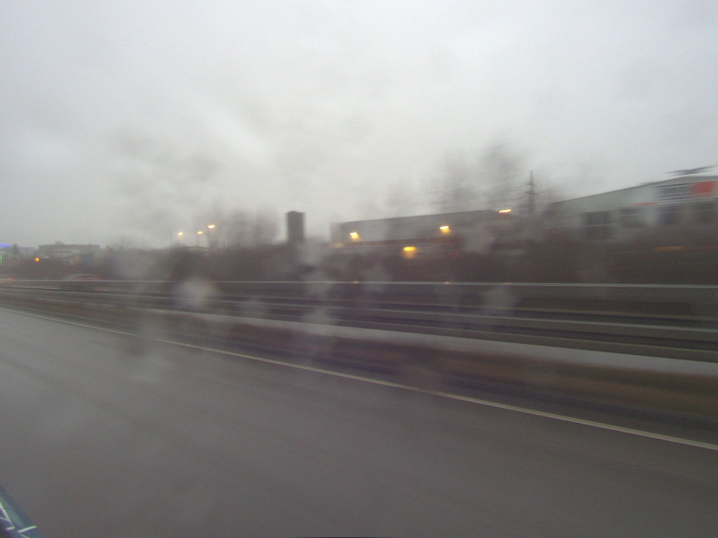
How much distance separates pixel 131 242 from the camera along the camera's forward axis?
54.8 meters

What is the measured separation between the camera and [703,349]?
4518mm

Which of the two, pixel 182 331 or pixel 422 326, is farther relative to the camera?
pixel 182 331

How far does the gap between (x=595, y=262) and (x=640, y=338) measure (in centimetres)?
1479

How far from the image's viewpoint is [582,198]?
24296 mm

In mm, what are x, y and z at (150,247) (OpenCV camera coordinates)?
(-22193, -2243, 46963)

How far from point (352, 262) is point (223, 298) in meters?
18.5

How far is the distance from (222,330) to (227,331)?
0.29m

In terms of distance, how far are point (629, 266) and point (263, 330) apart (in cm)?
1452

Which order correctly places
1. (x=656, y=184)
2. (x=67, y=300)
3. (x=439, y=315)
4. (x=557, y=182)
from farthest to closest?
(x=656, y=184), (x=557, y=182), (x=67, y=300), (x=439, y=315)

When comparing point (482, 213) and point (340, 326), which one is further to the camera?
point (482, 213)

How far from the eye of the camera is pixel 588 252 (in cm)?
1928

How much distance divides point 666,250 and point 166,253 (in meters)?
45.4

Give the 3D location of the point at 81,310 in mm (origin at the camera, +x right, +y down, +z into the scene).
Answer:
(-10318, 1481, 16336)

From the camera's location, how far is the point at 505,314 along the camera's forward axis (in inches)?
247

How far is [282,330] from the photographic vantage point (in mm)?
10395

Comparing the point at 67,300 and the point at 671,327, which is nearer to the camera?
the point at 671,327

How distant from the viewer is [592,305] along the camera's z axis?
5.45 m

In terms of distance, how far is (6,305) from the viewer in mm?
21177

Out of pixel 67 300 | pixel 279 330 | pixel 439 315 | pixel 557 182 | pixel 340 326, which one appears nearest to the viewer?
pixel 439 315

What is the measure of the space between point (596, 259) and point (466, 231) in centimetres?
860

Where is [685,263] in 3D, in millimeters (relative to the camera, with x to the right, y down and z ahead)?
(11487, -179, 16128)

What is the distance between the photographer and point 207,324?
1153 centimetres
